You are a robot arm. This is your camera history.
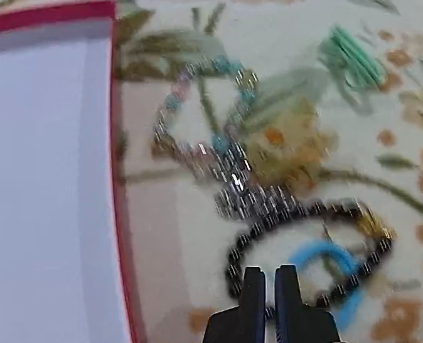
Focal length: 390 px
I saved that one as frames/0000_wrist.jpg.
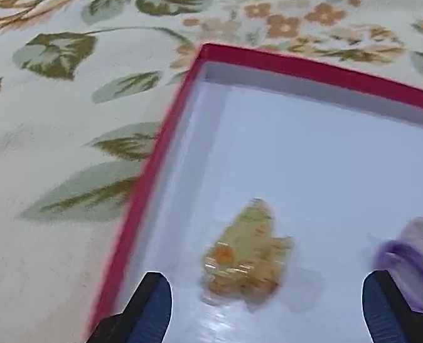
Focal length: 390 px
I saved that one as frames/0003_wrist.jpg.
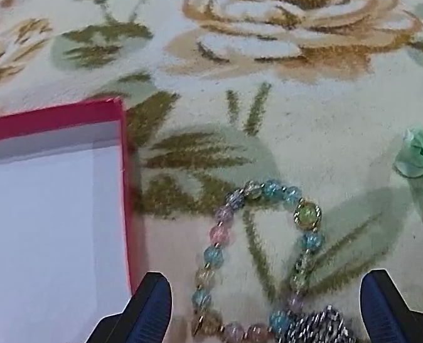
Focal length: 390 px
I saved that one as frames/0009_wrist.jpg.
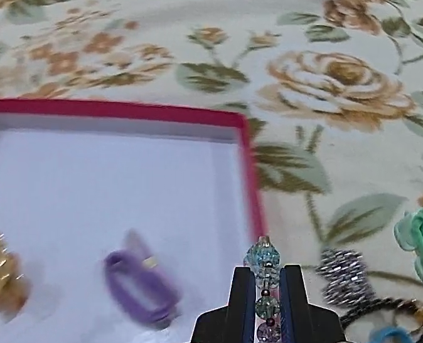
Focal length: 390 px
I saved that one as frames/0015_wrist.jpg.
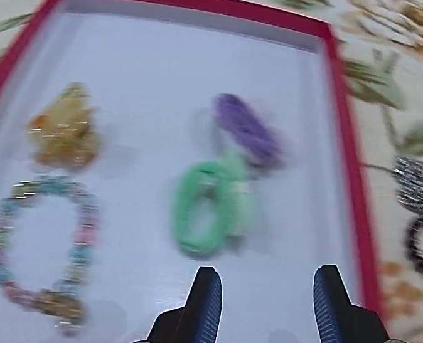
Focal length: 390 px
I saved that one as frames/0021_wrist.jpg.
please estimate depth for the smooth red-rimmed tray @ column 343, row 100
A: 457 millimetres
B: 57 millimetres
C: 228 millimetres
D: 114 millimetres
C
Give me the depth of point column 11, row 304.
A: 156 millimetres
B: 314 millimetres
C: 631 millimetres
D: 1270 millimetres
A
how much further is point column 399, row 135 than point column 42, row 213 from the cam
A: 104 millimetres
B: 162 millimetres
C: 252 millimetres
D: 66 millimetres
D
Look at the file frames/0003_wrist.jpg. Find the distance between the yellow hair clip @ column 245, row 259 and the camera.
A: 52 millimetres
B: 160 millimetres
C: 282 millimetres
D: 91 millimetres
B
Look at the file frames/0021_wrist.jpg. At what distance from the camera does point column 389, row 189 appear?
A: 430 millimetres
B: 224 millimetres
B
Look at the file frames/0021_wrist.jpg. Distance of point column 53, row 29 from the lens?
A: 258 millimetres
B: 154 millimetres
A
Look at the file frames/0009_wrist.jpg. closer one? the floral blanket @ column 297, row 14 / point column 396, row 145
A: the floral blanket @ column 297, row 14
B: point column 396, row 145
B
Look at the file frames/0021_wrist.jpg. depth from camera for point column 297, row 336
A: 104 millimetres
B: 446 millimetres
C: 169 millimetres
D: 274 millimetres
C
